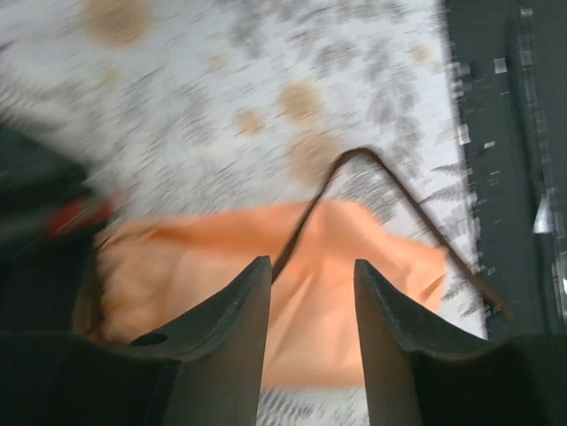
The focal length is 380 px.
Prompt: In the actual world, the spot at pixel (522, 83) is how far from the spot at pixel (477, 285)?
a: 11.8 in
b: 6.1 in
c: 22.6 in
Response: b: 6.1 in

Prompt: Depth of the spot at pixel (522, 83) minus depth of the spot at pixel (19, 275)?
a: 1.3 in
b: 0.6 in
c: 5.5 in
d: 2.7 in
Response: c: 5.5 in

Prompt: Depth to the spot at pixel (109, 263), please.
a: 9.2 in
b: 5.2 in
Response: a: 9.2 in

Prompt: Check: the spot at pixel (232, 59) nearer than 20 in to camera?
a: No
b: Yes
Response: b: Yes

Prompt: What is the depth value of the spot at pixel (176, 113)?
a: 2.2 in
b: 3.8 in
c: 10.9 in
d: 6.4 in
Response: c: 10.9 in

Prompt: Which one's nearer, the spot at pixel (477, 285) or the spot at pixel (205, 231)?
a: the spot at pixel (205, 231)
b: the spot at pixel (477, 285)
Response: a: the spot at pixel (205, 231)

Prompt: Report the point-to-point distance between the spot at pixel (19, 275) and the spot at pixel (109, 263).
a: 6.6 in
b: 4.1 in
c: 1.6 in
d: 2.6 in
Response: b: 4.1 in

